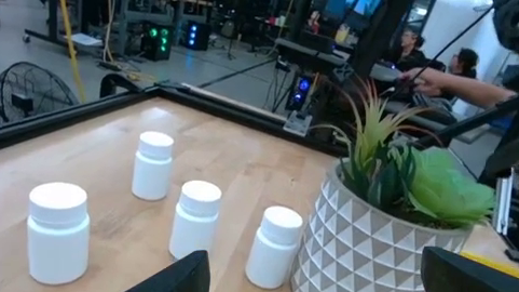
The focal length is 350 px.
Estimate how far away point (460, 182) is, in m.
0.266
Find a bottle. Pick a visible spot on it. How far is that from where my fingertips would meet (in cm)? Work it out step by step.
Where the fingertips would meet: at (313, 259), depth ≈ 11.0 cm
Bottle: at (58, 222), depth ≈ 24.4 cm
Forward = object depth - fingertip depth = 24.4 - 11.0 = 13.4 cm
Right of the fingertips ≈ -16.7 cm
Down from the fingertips ≈ -0.2 cm
Distance = sqrt(forward^2 + right^2 + down^2) = sqrt(13.4^2 + (-16.7)^2 + (-0.2)^2) = 21.4 cm
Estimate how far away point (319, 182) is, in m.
0.599
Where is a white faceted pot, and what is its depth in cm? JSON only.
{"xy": [356, 281], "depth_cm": 27.6}
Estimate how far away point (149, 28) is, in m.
4.431
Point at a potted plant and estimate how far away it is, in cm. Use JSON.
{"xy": [399, 204], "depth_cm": 26.0}
